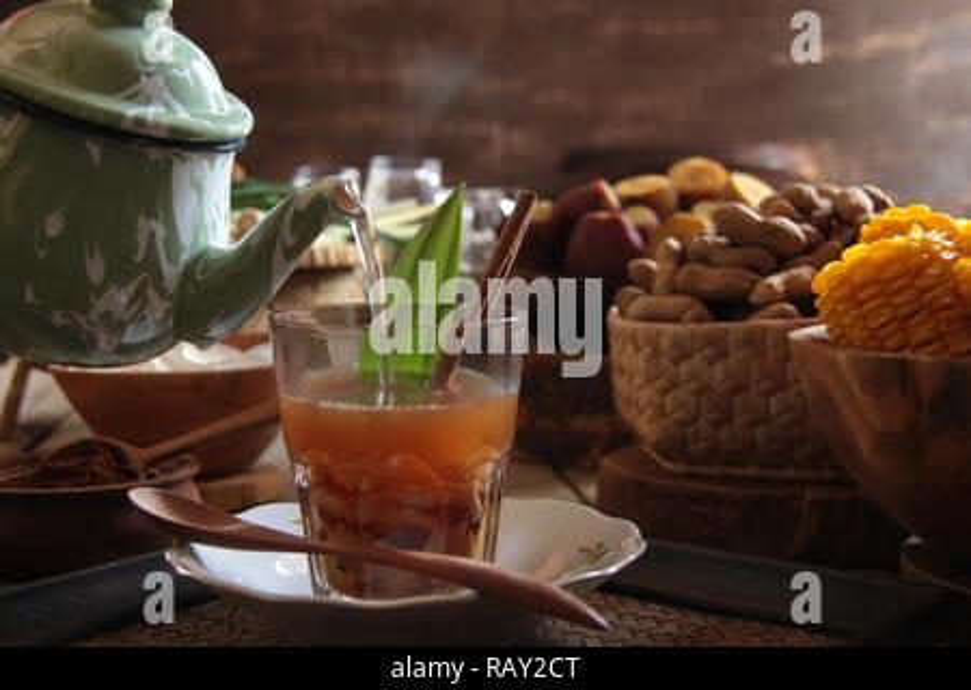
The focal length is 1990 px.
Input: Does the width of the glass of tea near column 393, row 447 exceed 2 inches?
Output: yes
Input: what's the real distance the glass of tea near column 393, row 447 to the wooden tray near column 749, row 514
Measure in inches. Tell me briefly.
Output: Roughly 7.8 inches in a straight line.
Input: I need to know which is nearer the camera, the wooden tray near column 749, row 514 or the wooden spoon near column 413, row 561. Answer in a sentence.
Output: The wooden spoon is nearer.
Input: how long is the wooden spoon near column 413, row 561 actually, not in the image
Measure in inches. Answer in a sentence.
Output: It measures roughly 6.4 inches.
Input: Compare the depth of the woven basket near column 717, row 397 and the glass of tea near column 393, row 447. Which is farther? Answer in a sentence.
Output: That's the woven basket.
